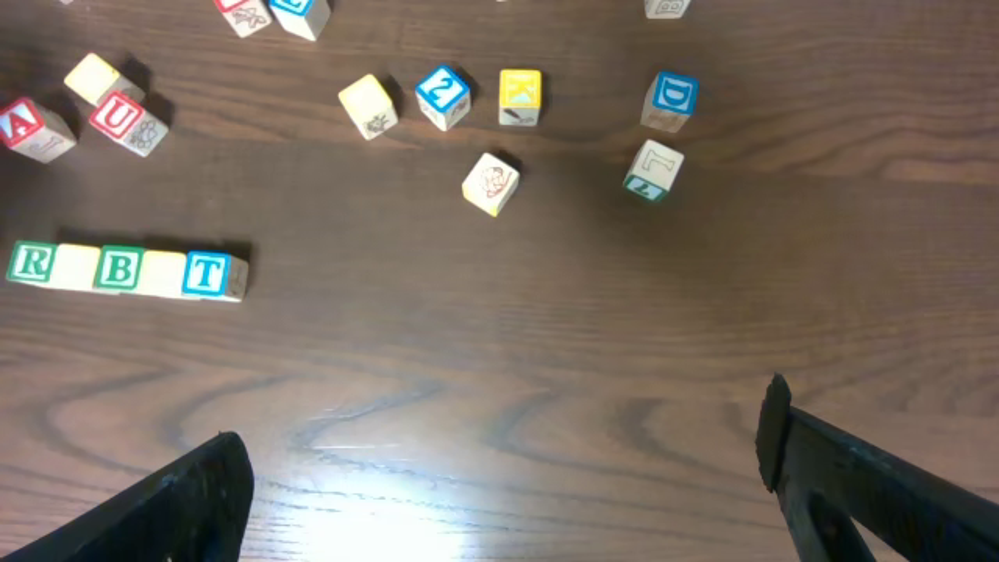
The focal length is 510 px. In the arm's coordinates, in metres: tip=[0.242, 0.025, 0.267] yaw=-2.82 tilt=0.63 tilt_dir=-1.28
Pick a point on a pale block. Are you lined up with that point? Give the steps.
Pale block: at (490, 184)
Spot straight below the gripper: (487, 404)
Offset right in the picture ≈ 0.001 m
Offset up in the picture ≈ 0.152 m
Picture right, in the arm's axes = (cos(yaw), sin(yaw)) = (cos(-2.82), sin(-2.82)) = (-0.949, -0.316)
Picture up, in the arm's axes = (-sin(yaw), cos(yaw)) = (0.316, -0.949)
Move = offset right · picture right + offset up · picture up = 0.001 · (-0.949, -0.316) + 0.152 · (0.316, -0.949) = (0.047, -0.145) m
New position = tip + move = (0.242, 0.025) + (0.047, -0.145) = (0.289, -0.120) m
Length of the move = √(0.047² + (-0.145)²) = 0.152 m
Lined up (within 0.02 m)? 0.152 ≥ 0.02, so no
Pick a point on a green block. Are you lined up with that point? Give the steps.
Green block: at (33, 259)
Spot straight below the gripper: (487, 404)
Offset right in the picture ≈ -0.315 m
Offset up in the picture ≈ 0.095 m
Picture right, in the arm's axes = (cos(yaw), sin(yaw)) = (cos(-2.82), sin(-2.82)) = (-0.949, -0.316)
Picture up, in the arm's axes = (-sin(yaw), cos(yaw)) = (0.316, -0.949)
Move = offset right · picture right + offset up · picture up = -0.315 · (-0.949, -0.316) + 0.095 · (0.316, -0.949) = (0.329, 0.009) m
New position = tip + move = (0.242, 0.025) + (0.329, 0.009) = (0.571, 0.034) m
Length of the move = √(0.329² + 0.009²) = 0.329 m
Lined up (within 0.02 m)? 0.329 ≥ 0.02, so no
